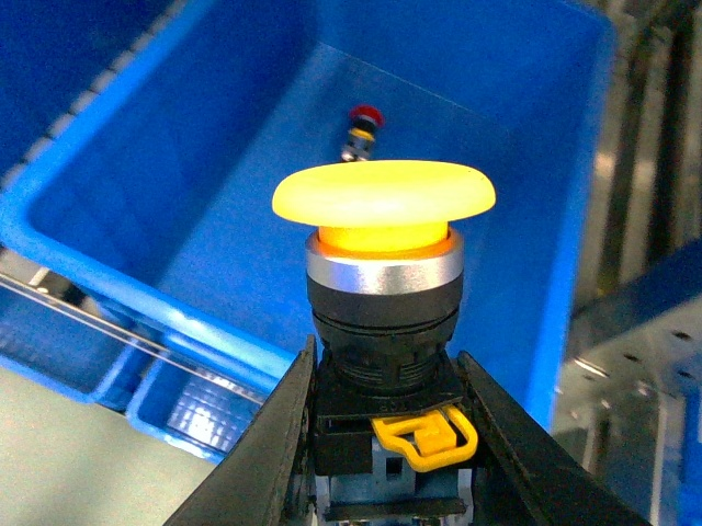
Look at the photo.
From where the picture was taken, the yellow button @ (385, 203) is about 6.9 cm away.
Pixel (643, 129) lies at a distance from the yellow button @ (385, 203) of about 72.9 cm.
Pixel (102, 100) is at a depth of 27.0 cm.
Pixel (11, 327) appears at a camera distance of 80.4 cm.
